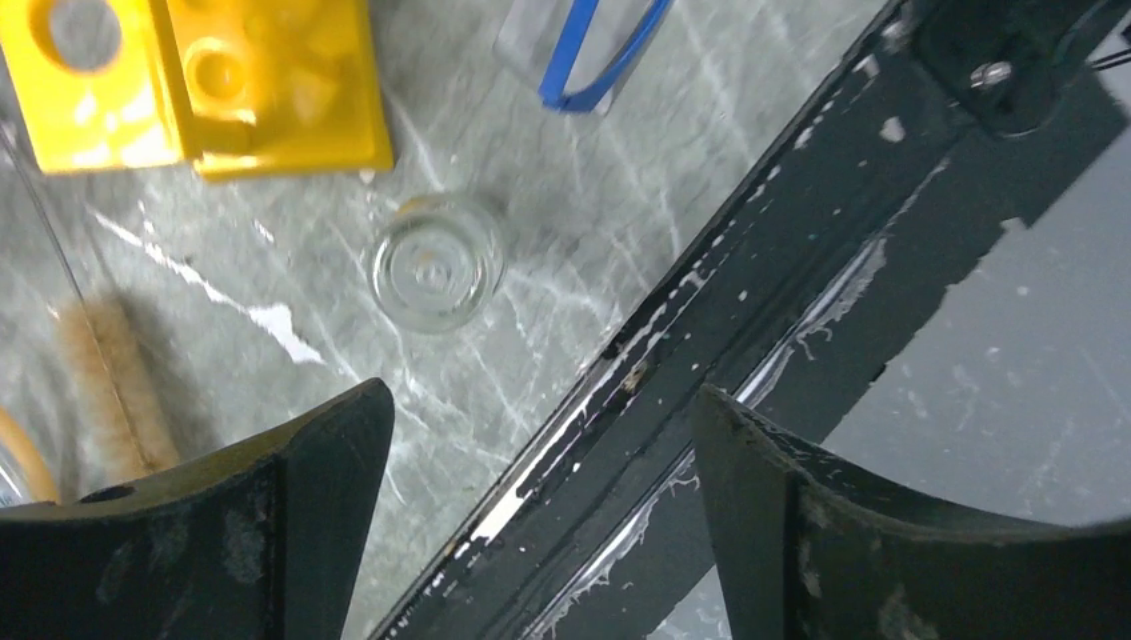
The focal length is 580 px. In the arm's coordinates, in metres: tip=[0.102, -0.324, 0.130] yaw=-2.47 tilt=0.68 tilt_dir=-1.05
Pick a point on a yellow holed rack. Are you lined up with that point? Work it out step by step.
Yellow holed rack: pixel (234, 90)
Where the gripper would land if it went straight down: (521, 305)
Error right in the image: about -0.111 m
Error up in the image: about 0.090 m
Image right, in the arm's axes = (cos(yaw), sin(yaw)) = (cos(-2.47), sin(-2.47)) = (-0.783, -0.622)
Image up, in the arm's axes = (-sin(yaw), cos(yaw)) = (0.622, -0.783)
Move = error right * image right + error up * image up = -0.111 * (-0.783, -0.622) + 0.090 * (0.622, -0.783) = (0.143, -0.001) m
Target = tip + move = (0.102, -0.324) + (0.143, -0.001) = (0.245, -0.325) m
Distance to move = sqrt(0.143^2 + (-0.001)^2) = 0.143 m
Lined up (within 0.02 m)? 0.143 >= 0.02, so no
